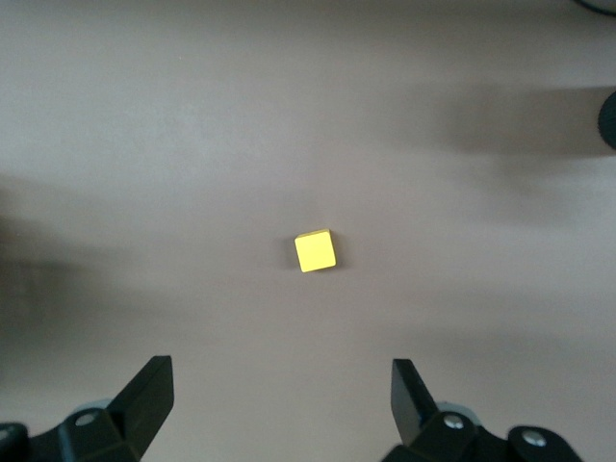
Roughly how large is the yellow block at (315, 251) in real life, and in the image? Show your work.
Physical span ≈ 5.3 cm
Opposite edges: (311, 232), (319, 269)
Apparent span = √((319 - 311)² + (269 - 232)²) = 38 px
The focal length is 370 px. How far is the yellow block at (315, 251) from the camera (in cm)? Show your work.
Distance from the camera = focal length × physical span / apparent span = 370 × 5.3 / 38 = 51.6 cm
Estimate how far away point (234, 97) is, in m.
0.561
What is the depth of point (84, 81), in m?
0.577
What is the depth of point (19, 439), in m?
0.098
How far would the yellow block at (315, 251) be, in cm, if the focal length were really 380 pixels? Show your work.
Distance from the camera = focal length × physical span / apparent span = 380 × 5.3 / 38 = 53.0 cm
